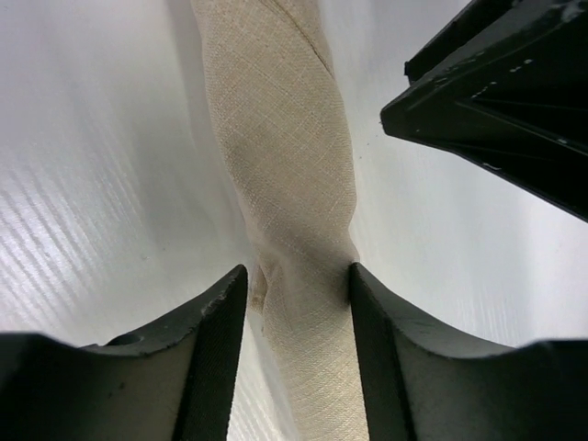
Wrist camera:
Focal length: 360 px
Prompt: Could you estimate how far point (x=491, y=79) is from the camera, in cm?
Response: 9.1

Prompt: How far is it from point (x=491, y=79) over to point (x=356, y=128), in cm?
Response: 8.2

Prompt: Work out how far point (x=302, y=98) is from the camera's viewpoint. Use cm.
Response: 12.5

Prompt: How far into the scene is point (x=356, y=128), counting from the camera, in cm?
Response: 17.0

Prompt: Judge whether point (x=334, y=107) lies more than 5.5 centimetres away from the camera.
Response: yes

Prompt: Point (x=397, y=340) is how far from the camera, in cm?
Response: 7.5

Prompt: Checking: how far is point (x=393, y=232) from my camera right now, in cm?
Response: 19.5

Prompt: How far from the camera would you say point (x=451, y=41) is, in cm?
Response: 12.4

